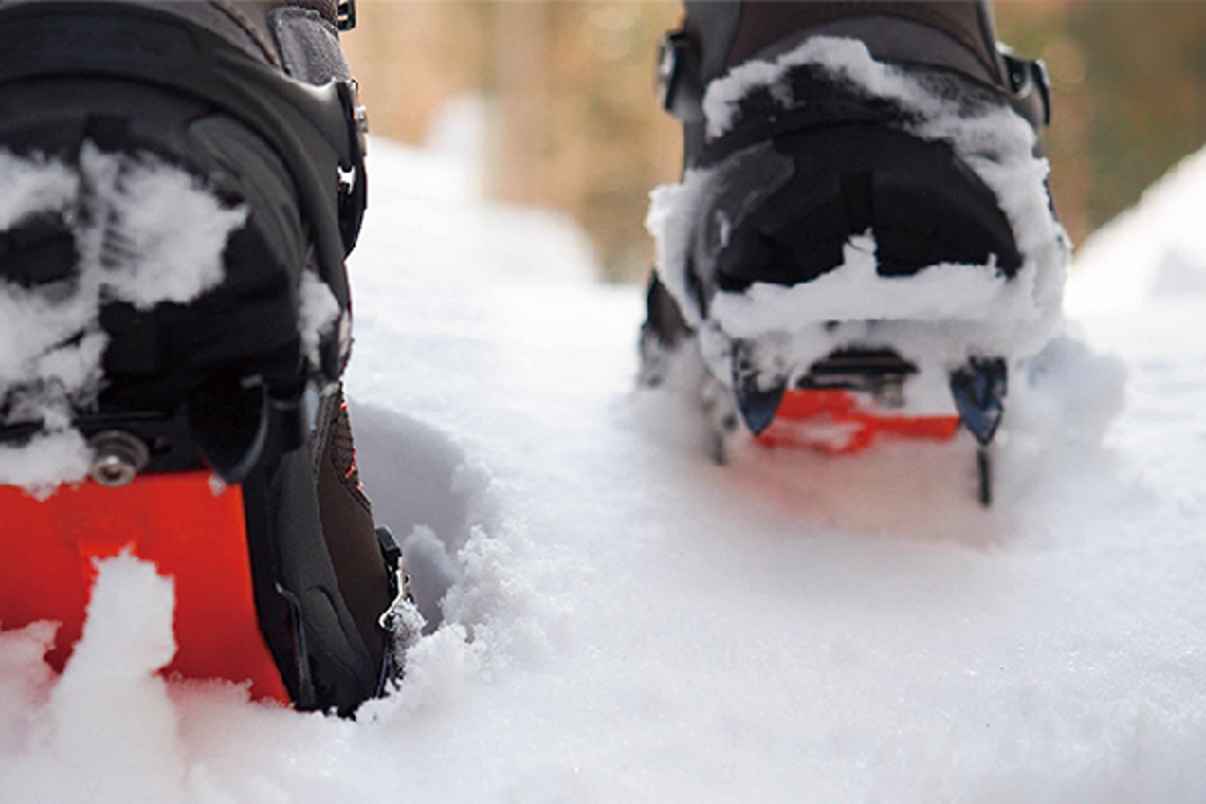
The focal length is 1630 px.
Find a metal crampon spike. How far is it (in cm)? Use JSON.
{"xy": [756, 390], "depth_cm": 47.4}
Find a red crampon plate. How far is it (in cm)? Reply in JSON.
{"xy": [147, 529], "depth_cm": 35.2}
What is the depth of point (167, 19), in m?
0.342
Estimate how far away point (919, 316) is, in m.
0.449
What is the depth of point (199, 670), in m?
0.376
